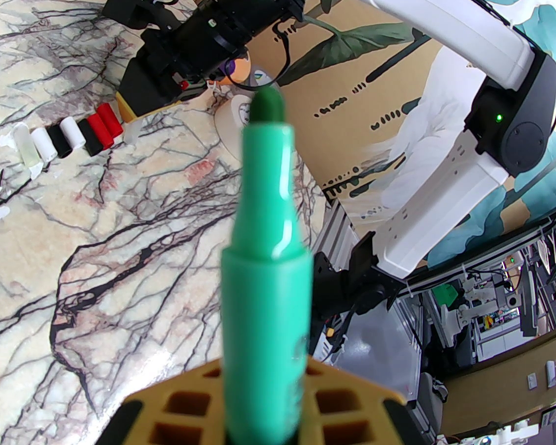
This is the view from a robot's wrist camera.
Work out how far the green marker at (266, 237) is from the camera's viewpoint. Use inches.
1.8 in
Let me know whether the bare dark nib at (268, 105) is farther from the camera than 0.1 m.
no
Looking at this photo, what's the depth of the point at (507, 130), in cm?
23.8 cm
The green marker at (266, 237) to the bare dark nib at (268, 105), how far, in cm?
2.0 cm
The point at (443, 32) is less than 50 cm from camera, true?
yes
